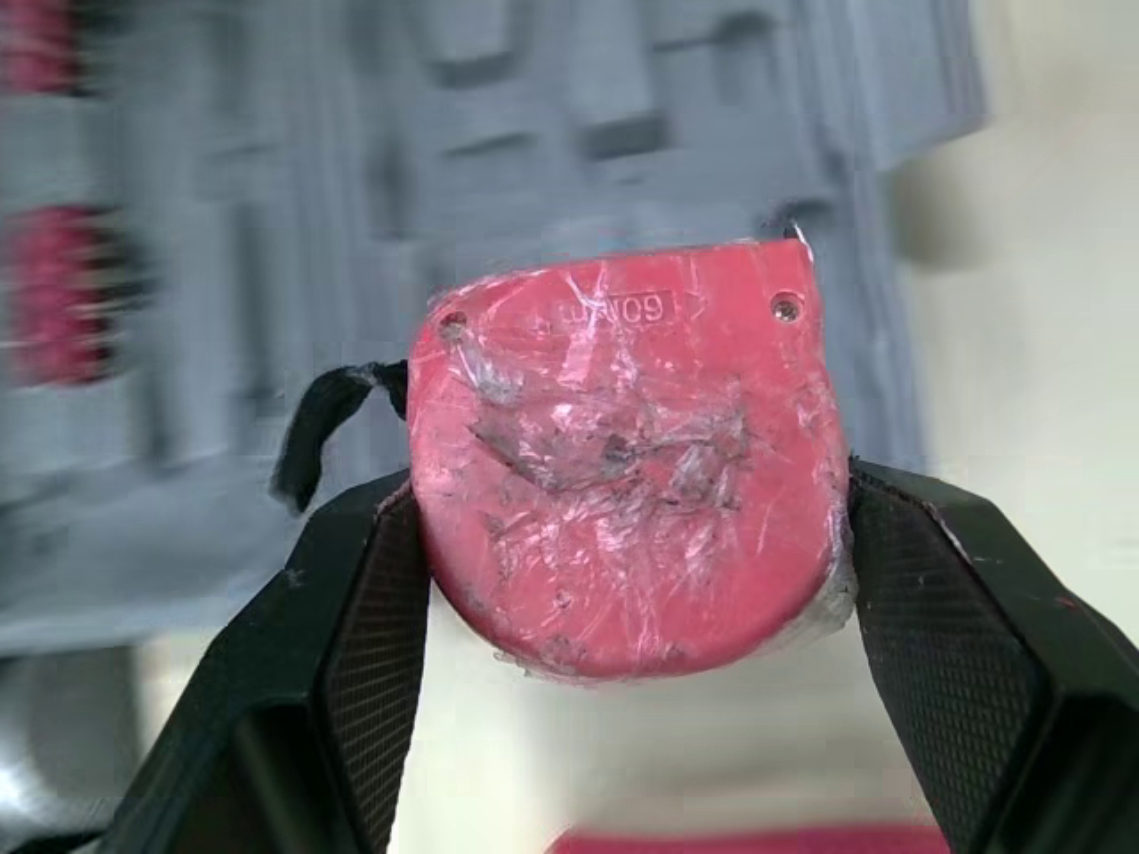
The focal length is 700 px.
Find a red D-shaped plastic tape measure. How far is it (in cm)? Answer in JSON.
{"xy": [630, 452], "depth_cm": 9.0}
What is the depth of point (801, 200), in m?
0.16
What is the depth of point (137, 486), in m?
0.18
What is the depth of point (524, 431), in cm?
9.2
